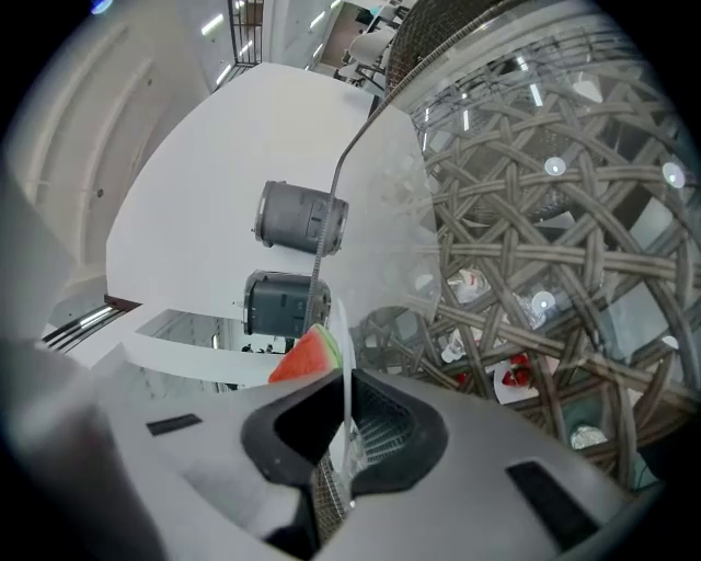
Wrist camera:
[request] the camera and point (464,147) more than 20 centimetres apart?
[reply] no
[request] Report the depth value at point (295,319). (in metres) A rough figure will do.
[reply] 1.42
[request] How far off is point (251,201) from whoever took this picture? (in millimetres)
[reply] 1691
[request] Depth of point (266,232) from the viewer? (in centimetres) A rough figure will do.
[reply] 125
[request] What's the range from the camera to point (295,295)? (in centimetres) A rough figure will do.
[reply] 139
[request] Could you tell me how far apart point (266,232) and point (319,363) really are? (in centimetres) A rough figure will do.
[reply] 141
